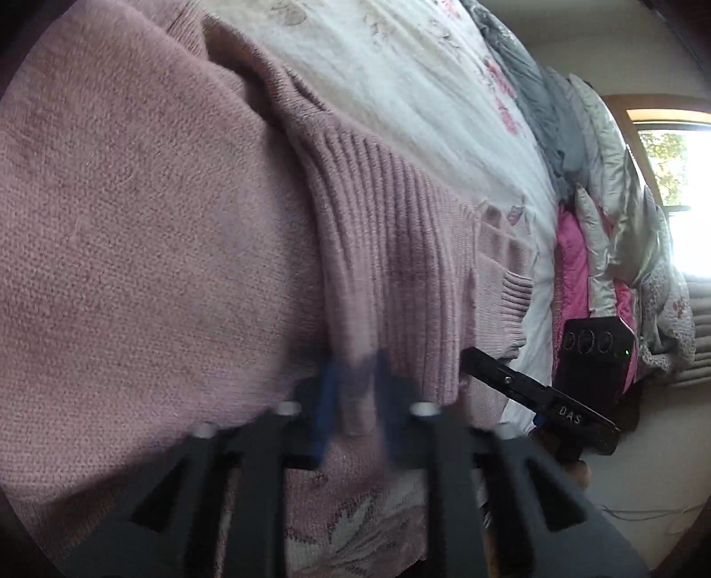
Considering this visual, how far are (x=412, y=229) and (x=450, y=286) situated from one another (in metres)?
0.033

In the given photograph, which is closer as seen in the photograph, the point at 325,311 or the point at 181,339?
the point at 181,339

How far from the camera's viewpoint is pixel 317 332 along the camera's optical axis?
0.391 ft

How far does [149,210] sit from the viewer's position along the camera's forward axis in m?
0.066

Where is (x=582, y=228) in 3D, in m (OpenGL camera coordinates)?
(0.701, 0.198, -0.617)

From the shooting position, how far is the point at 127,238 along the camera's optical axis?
0.061 meters

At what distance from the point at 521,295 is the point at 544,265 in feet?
0.851

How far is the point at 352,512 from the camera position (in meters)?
0.128

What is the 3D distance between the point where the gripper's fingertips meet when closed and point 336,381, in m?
0.032

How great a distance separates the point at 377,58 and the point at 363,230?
15.6 cm

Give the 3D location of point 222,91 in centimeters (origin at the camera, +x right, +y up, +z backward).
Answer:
(-5.4, 8.0, -7.7)

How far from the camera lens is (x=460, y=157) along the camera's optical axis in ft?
0.730

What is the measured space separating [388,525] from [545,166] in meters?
0.761

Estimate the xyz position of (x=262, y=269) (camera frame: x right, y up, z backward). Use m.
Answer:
(-0.037, 0.009, -0.102)

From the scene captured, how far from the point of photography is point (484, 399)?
0.785ft

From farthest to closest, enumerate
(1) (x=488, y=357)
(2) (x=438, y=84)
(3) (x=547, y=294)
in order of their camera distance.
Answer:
(3) (x=547, y=294), (2) (x=438, y=84), (1) (x=488, y=357)

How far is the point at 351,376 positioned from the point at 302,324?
1.24 inches

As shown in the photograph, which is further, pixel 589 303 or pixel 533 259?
pixel 589 303

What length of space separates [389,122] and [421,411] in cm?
16.9

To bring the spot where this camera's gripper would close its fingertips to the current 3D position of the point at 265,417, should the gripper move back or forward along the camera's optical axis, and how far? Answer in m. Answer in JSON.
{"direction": "back", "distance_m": 0.056}

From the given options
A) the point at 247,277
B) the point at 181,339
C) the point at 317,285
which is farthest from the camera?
the point at 317,285

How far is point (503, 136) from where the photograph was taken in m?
0.305

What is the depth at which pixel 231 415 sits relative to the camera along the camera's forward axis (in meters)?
0.088

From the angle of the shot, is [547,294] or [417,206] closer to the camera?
[417,206]

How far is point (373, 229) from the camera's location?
0.119 m

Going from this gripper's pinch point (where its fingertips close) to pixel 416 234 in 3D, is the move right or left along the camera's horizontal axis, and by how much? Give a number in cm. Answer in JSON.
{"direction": "right", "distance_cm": 2.8}

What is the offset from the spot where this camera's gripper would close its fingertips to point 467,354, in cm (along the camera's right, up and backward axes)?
(7.7, -0.9, -4.5)
